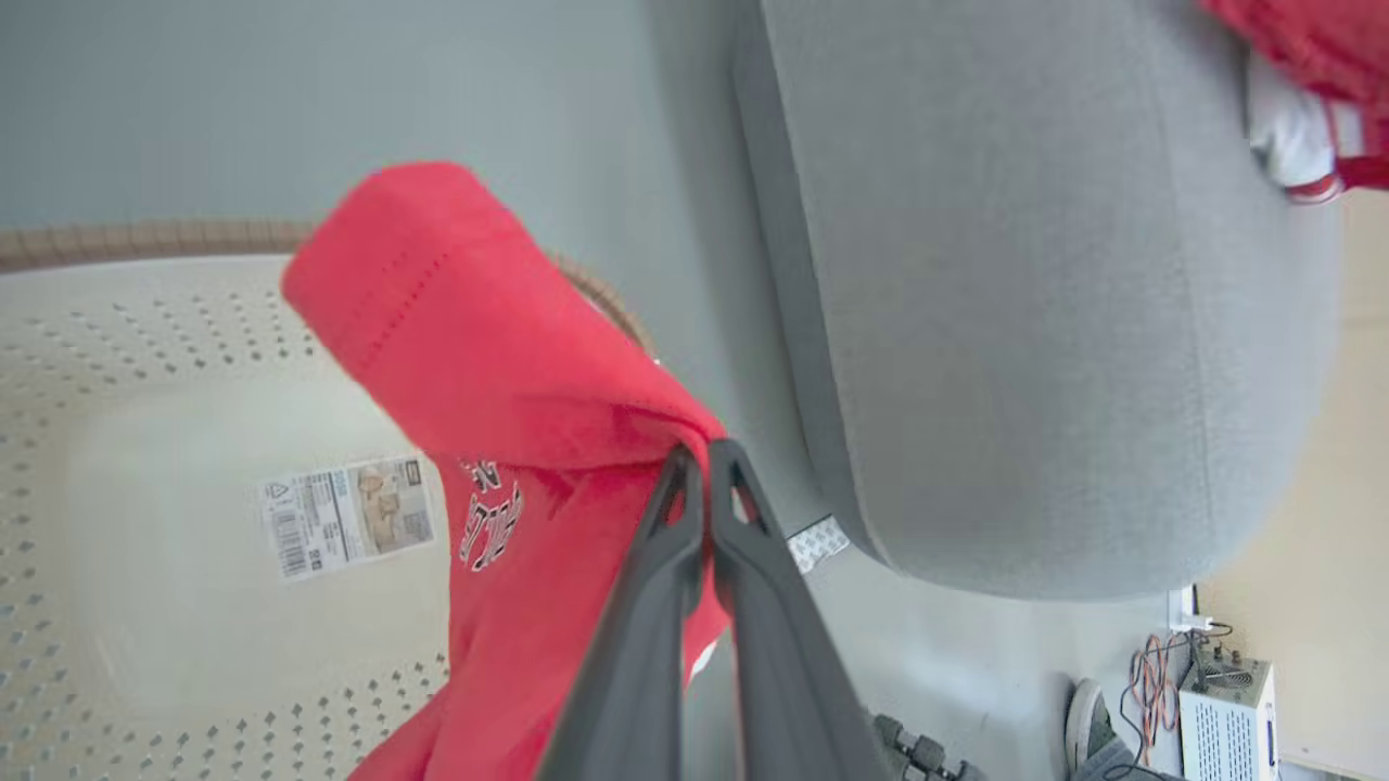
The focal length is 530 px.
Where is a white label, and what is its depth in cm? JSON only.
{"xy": [347, 514], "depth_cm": 30.7}
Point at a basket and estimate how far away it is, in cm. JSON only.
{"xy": [130, 359], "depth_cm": 22.5}
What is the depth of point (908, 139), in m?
0.321
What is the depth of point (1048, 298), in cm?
29.0
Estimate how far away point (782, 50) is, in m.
0.372
